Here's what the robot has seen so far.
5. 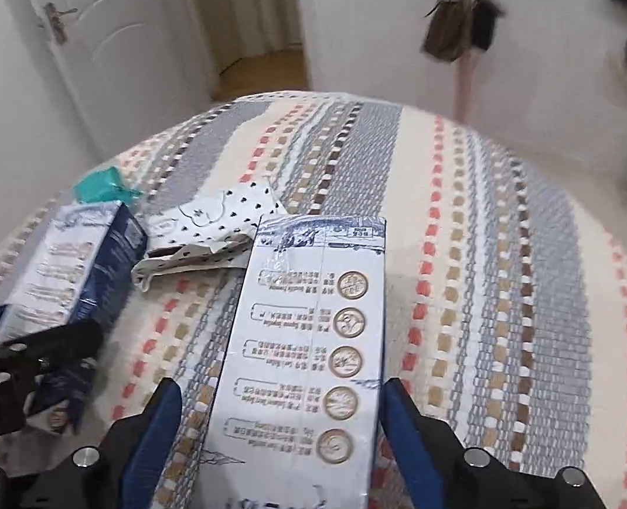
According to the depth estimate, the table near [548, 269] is 16.9 cm from the camera.
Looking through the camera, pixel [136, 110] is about 153.1 cm away.
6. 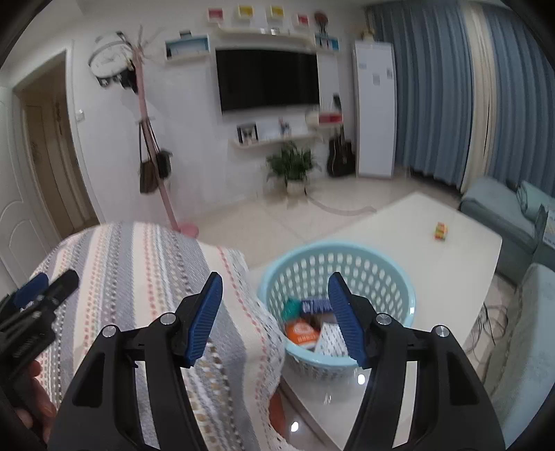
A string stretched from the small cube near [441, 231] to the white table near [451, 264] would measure 18.5 cm.
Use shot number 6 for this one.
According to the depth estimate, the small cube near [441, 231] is 73.9 cm from the camera.
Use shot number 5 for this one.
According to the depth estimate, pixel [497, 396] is 13.6 cm from the camera.
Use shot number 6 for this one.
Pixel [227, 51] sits 131.3 cm from the camera.
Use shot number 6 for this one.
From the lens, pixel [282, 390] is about 38.8 cm away.
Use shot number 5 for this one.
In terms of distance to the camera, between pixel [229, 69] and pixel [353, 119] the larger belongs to pixel [229, 69].
